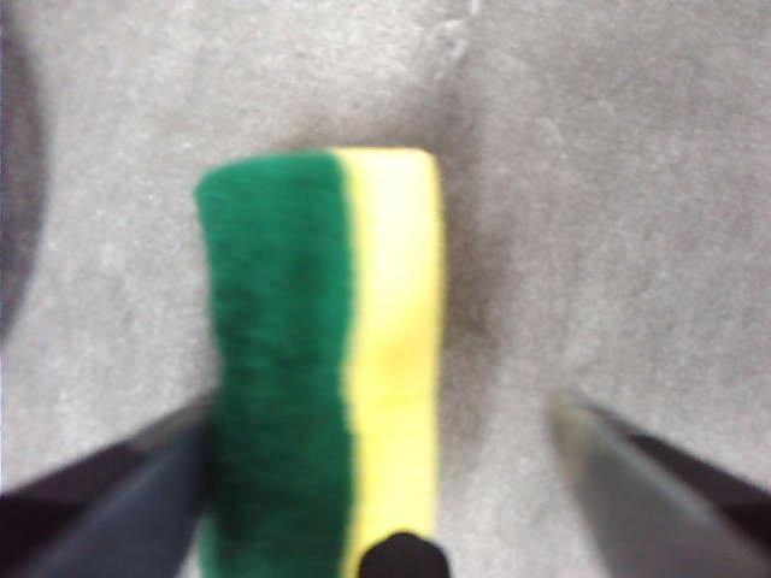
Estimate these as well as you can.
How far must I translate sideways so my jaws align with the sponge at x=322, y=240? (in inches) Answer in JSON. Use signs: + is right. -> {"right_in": -0.7}
